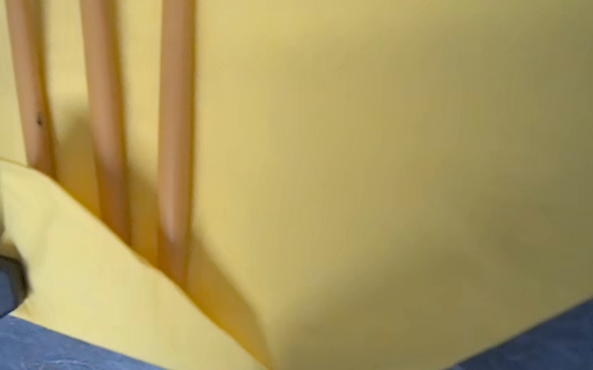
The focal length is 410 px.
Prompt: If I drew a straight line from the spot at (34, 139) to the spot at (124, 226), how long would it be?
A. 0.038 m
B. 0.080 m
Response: A

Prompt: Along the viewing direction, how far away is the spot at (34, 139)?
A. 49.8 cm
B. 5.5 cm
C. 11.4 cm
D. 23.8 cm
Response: C

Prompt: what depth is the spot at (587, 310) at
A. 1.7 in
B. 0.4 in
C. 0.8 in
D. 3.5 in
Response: D

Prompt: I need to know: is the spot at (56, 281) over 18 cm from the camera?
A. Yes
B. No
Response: B

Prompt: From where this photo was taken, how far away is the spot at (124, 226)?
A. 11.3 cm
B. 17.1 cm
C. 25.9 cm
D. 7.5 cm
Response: A

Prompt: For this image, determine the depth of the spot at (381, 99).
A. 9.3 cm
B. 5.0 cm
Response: A

